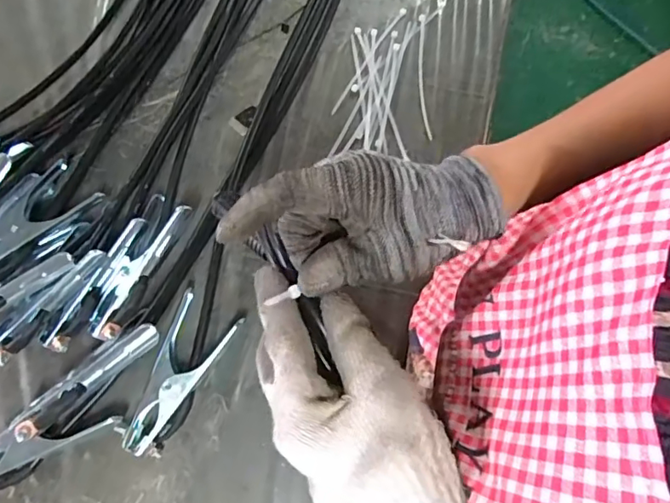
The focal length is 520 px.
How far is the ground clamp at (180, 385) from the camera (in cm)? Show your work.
Edges: (243, 317), (126, 451)
Real span ≈ 15.3 cm
Apparent span = √((243 - 126)² + (451 - 317)²) = 178 px
Depth = focal length × real span / apparent span = 520 × 15.3 / 178 = 44.7 cm
